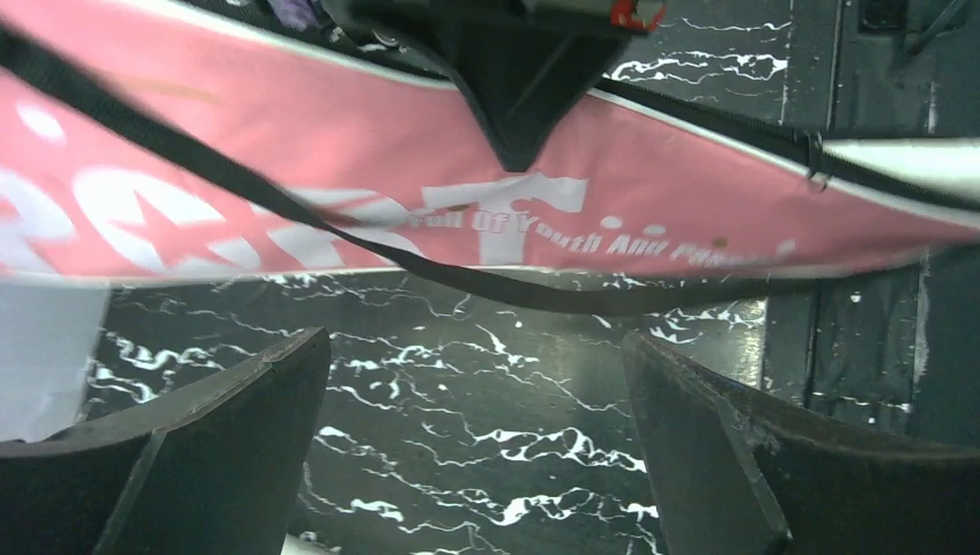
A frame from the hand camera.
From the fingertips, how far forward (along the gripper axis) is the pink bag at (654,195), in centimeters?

10.9

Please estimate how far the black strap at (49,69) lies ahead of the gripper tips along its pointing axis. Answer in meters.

0.100

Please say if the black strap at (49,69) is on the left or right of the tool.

left

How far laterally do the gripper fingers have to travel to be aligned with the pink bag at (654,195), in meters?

0.087 to the right

